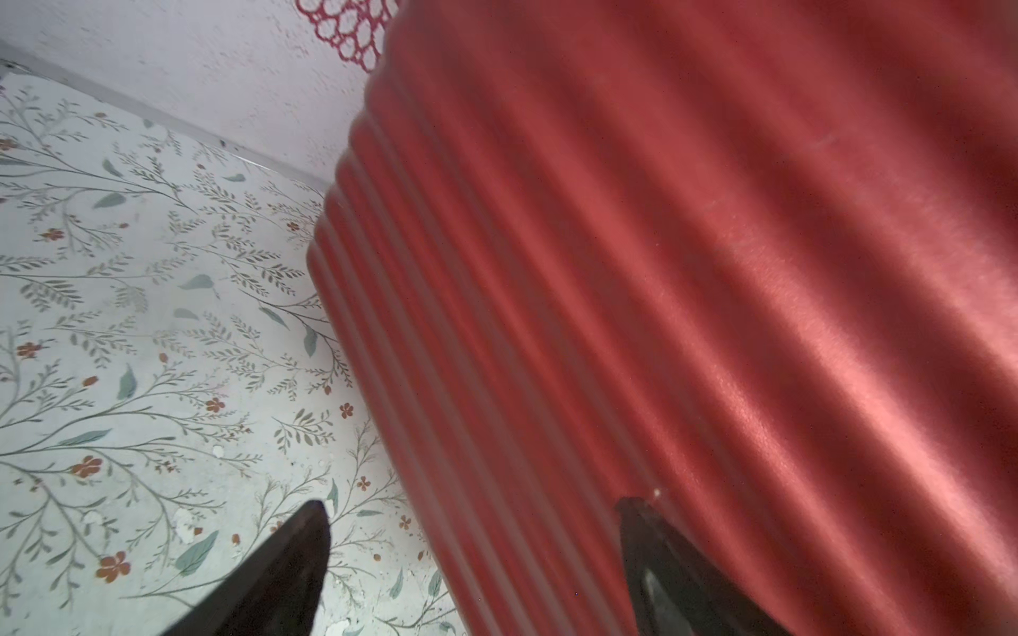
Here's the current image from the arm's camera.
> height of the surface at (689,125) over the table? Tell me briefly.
The surface at (689,125) is 40.7 cm above the table.
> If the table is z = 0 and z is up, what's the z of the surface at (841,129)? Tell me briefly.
The surface at (841,129) is 43.2 cm above the table.
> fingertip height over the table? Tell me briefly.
The tool tip's height over the table is 33.0 cm.
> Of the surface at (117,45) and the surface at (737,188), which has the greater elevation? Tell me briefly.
The one that's higher is the surface at (737,188).
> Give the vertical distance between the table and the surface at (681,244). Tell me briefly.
Measured up from the table, the surface at (681,244) is at 38.5 cm.
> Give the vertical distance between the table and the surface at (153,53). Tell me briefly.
The surface at (153,53) is 6.6 cm above the table.
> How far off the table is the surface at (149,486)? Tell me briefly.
Relative to the table, the height of the surface at (149,486) is 0.0 cm.
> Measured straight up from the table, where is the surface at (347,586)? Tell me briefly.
The surface at (347,586) is 0.0 cm above the table.
